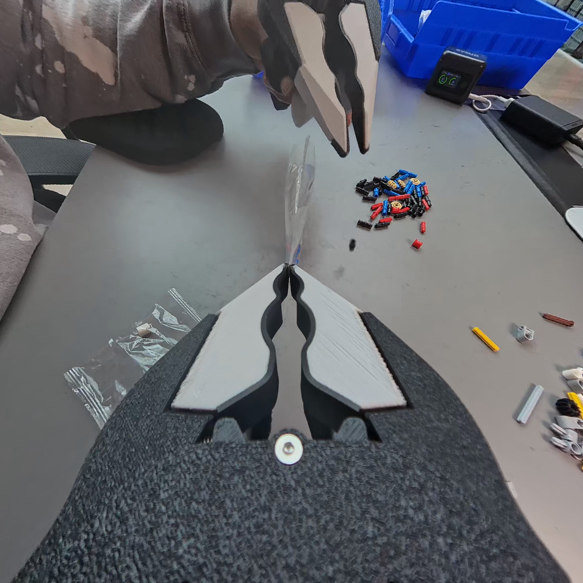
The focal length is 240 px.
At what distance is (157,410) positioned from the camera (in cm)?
6.3

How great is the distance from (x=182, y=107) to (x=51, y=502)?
1.283 feet

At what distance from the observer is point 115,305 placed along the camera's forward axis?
195 mm

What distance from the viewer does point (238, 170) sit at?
294mm

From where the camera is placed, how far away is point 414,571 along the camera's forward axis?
3.7cm

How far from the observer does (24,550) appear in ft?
0.411

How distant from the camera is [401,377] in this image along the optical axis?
0.235 ft

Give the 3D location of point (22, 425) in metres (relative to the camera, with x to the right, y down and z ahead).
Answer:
(-0.165, 0.083, 0.150)

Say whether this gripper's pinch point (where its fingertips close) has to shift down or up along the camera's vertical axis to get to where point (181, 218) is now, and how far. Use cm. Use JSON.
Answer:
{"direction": "up", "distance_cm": 6.0}

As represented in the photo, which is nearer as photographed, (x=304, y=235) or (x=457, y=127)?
(x=304, y=235)

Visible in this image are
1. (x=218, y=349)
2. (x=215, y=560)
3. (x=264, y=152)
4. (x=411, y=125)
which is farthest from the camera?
(x=411, y=125)

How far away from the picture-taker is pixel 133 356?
17.7 centimetres

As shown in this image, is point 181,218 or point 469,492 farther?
point 181,218

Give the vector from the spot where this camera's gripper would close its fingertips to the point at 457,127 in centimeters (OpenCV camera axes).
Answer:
(27.6, -25.9, 25.4)

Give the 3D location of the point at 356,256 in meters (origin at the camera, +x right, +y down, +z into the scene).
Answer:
(0.066, -0.035, 0.247)

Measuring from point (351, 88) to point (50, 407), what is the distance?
30.8 centimetres

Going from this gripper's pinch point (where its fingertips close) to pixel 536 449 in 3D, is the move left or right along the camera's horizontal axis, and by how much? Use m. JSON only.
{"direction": "right", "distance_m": 0.174}

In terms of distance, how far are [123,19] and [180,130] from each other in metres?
0.094

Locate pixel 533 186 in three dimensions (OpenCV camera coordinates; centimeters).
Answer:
(33.8, -14.6, 34.1)

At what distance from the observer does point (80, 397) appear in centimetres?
16.1

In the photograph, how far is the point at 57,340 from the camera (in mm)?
178

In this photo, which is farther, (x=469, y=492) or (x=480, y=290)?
(x=480, y=290)

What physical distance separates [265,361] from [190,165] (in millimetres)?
295

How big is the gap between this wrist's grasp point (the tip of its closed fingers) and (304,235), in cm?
11.0

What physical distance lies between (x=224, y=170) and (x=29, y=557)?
0.331 meters

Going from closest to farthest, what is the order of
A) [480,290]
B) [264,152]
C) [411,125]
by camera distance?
[480,290]
[264,152]
[411,125]

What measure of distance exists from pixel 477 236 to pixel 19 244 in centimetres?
43.7
